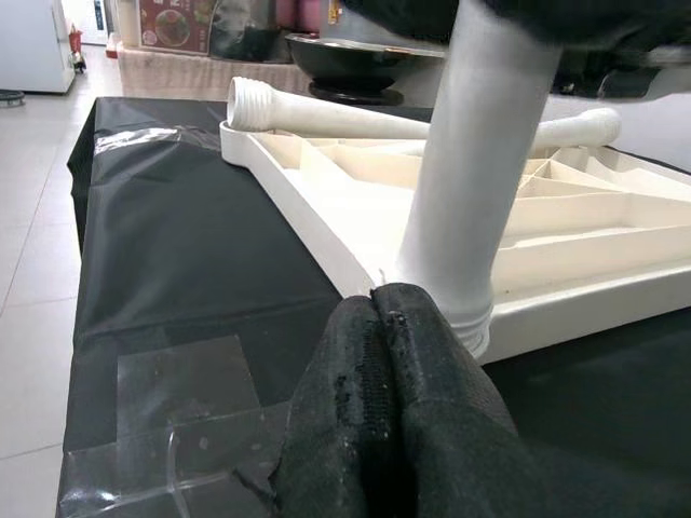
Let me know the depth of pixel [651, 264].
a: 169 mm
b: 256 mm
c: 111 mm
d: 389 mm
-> b: 256 mm
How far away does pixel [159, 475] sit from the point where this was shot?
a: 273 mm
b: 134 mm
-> b: 134 mm
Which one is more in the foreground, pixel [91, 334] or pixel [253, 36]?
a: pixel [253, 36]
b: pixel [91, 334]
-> b: pixel [91, 334]
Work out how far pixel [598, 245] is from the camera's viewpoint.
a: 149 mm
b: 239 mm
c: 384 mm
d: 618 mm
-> b: 239 mm
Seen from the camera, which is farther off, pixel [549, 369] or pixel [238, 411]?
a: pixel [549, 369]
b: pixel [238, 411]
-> a: pixel [549, 369]
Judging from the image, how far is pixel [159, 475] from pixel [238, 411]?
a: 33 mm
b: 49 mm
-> a: 33 mm
